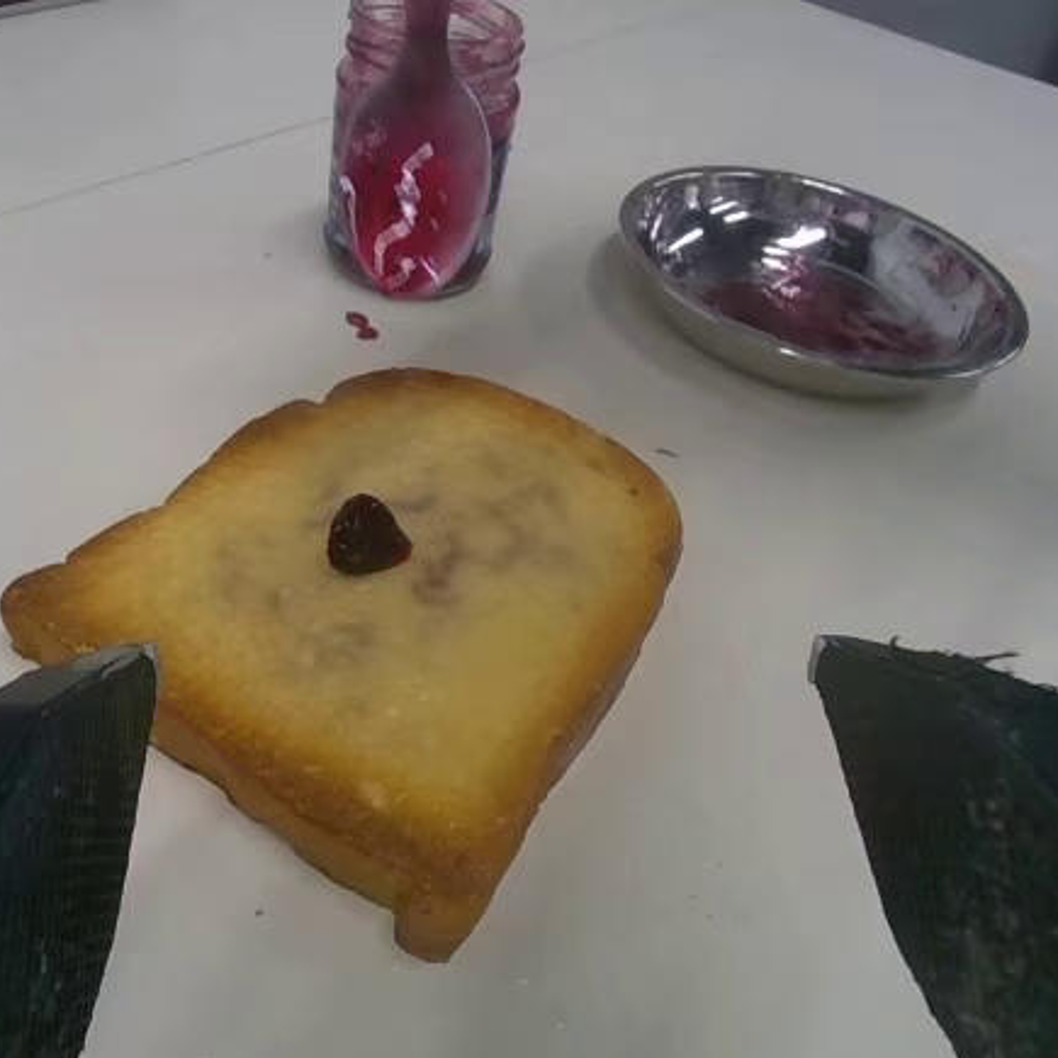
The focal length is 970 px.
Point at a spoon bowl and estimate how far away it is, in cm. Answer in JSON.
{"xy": [426, 164], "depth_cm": 28.4}
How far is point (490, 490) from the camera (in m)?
0.232
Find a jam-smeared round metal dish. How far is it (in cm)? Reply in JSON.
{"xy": [825, 276], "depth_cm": 36.1}
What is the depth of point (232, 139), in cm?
38.3
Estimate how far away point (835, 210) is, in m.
0.366
